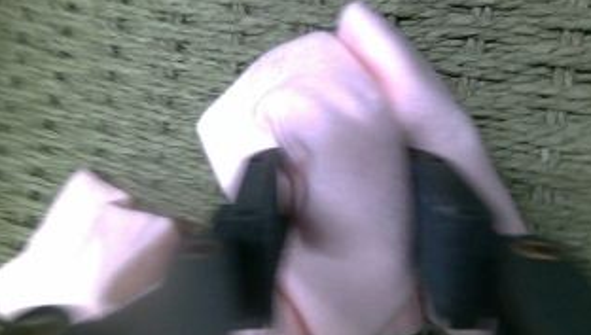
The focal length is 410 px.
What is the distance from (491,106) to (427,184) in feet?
0.164

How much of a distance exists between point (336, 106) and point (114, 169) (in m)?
0.105

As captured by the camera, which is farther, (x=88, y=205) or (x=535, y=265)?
(x=88, y=205)

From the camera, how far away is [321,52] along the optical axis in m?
0.092

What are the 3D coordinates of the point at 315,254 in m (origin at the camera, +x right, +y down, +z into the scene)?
(0.004, 0.018, 0.086)

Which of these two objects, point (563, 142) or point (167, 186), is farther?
point (167, 186)

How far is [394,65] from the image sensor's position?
88 millimetres

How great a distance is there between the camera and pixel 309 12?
133 millimetres

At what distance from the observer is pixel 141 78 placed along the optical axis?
0.153m

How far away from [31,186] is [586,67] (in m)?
0.198

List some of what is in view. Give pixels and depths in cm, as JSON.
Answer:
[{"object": "pink cloth", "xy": [351, 178], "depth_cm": 8.4}]

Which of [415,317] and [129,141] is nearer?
[415,317]

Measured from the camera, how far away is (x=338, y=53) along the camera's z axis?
0.300 feet

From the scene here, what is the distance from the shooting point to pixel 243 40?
14.2cm

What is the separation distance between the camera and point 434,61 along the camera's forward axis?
0.120m

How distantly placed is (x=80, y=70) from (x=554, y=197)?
171mm

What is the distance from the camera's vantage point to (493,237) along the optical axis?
0.071 metres

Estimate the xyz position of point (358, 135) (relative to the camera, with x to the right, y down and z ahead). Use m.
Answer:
(0.013, -0.007, 0.085)
